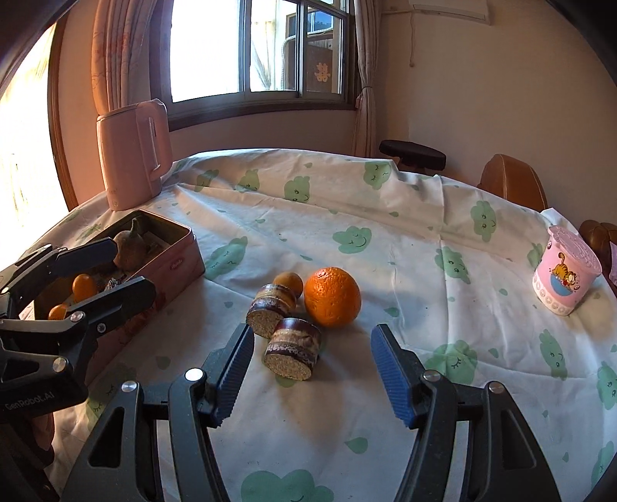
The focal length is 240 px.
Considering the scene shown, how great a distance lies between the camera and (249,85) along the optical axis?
111.7cm

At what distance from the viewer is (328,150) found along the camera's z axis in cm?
187.1

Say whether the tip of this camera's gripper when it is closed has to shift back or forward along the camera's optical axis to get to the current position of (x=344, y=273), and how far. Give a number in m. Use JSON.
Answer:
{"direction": "forward", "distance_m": 0.039}

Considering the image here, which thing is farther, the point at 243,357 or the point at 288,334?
the point at 288,334

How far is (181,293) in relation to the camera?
8.00 inches

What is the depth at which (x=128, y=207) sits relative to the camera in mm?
365

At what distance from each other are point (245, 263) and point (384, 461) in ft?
0.697

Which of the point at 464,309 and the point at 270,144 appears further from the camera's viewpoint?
the point at 270,144

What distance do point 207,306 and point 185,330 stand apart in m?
0.030

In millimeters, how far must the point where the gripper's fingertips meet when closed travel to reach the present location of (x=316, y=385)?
44

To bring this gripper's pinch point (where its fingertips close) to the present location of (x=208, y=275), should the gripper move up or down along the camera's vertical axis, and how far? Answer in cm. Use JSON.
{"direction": "up", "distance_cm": 2.7}

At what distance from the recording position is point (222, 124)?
1092mm

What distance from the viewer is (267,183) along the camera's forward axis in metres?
0.363

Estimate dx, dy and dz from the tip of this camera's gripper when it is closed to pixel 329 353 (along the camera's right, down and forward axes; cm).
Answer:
(1.2, 2.6, 3.3)

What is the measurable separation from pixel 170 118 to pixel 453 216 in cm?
127.5

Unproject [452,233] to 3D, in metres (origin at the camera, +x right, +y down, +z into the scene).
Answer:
(0.192, -0.044, 0.279)

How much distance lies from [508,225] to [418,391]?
0.329 meters

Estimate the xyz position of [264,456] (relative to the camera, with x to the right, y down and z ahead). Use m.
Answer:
(-0.027, 0.111, 0.104)

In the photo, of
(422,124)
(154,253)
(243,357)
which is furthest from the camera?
(422,124)

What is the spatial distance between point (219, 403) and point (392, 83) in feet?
8.699

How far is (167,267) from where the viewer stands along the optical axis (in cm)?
18.3

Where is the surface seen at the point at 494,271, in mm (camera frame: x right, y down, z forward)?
(232, 7, 233)

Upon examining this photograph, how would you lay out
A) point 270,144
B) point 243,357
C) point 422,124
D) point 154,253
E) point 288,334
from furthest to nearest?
point 422,124 > point 270,144 > point 154,253 > point 288,334 > point 243,357

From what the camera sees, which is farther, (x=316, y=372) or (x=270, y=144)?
(x=270, y=144)

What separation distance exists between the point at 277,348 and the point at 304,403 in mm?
42

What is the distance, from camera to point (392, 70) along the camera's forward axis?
1.650 metres

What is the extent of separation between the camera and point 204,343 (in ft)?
0.538
